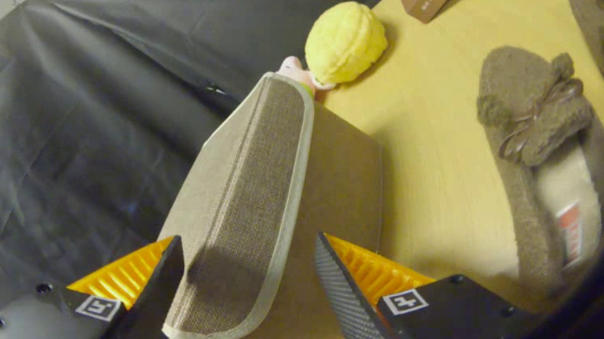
estimated depth of the surface at (110, 99) (millimetres) = 693
the yellow plush toy at (345, 42) or the wooden bench at (440, 175) farther away = yellow plush toy
less depth (the storage box at (342, 183) vs the surface at (100, 215)) = storage box at (342, 183)
the storage box at (342, 183) to the surface at (243, 227) straight line (millimetres) = 115
closer to viewer the surface at (166, 80) vs the surface at (428, 195) = surface at (428, 195)
closest between the surface at (382, 103) and the surface at (243, 227) = surface at (243, 227)
the surface at (437, 173) camera depth (millimetres) = 254
